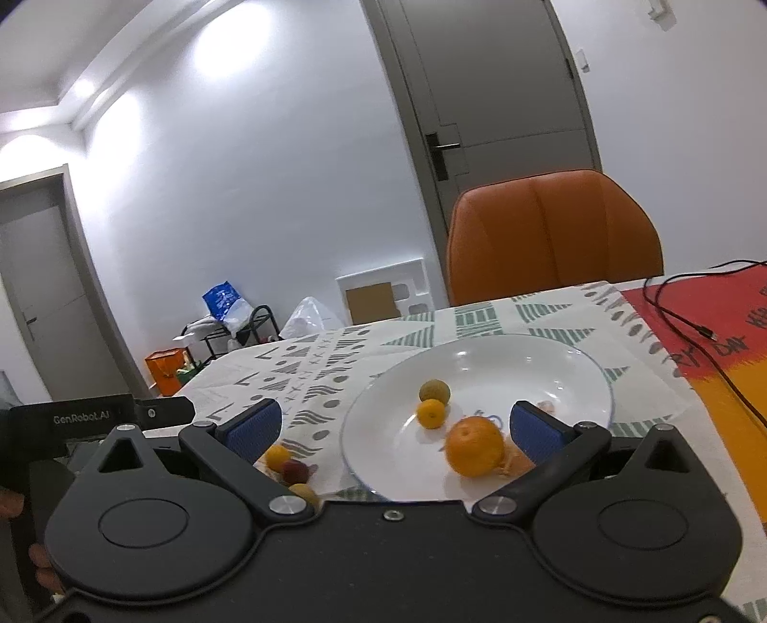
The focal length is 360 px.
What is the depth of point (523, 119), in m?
1.391
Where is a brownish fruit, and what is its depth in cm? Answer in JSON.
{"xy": [294, 470], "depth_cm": 26.7}
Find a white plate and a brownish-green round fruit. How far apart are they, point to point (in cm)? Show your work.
White plate: pixel (398, 459), depth ≈ 26.4 cm
Brownish-green round fruit: pixel (432, 390), depth ≈ 31.0 cm
Gap in the image plane ≈ 5.6 cm
Depth gap = 31.0 - 26.4 = 4.6 cm
Total distance = sqrt(gap in the image plane^2 + depth gap^2) = sqrt(5.6^2 + 4.6^2) = 7.2 cm
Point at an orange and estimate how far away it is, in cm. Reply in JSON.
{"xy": [475, 440], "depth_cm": 21.9}
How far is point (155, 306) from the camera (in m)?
2.197
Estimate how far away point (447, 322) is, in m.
0.494
